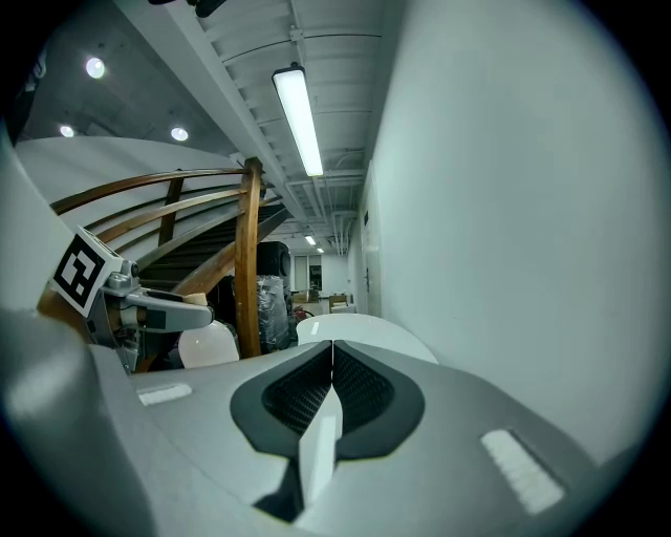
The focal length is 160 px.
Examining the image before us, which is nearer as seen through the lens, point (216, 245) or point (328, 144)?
point (216, 245)

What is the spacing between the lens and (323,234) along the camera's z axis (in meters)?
3.629

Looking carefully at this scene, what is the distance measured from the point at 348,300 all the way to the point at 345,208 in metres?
2.724

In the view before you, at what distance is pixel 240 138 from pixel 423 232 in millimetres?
1625

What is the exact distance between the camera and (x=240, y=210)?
48.72 inches

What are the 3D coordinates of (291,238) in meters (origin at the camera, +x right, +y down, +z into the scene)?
(-1.016, -0.659, 3.604)

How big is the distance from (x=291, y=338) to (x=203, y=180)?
2.835 metres

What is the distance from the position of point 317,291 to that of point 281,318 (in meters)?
2.301

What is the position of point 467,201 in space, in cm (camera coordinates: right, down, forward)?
(34.6, -17.1, 33.2)

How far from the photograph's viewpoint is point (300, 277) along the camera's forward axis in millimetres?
4260

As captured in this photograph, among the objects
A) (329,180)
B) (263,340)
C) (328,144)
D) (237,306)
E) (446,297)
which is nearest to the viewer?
(446,297)

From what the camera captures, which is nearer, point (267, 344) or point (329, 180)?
point (267, 344)

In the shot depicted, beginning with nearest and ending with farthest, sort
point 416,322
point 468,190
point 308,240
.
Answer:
point 468,190, point 416,322, point 308,240

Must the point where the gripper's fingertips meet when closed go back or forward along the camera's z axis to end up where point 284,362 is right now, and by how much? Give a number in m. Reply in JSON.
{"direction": "back", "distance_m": 0.028}

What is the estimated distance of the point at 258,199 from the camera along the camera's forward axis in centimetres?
142.0

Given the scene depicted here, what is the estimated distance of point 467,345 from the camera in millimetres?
339

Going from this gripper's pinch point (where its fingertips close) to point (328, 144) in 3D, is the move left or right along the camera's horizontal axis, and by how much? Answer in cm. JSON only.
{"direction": "left", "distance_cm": 6.8}

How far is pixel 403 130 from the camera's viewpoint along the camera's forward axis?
1.985 feet

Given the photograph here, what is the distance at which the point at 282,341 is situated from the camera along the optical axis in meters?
1.850

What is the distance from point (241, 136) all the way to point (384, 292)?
1800 millimetres

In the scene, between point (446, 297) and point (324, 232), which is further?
point (324, 232)

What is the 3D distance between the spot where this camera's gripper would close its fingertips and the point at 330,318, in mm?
1021

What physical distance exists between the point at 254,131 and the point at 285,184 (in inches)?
32.78

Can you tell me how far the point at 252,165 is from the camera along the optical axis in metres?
1.313

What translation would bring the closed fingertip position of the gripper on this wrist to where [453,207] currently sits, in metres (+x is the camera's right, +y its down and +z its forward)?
(0.356, -0.230, 0.286)

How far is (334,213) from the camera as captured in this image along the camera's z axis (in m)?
2.681

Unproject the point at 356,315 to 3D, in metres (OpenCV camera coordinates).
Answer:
(0.158, 0.357, 1.141)
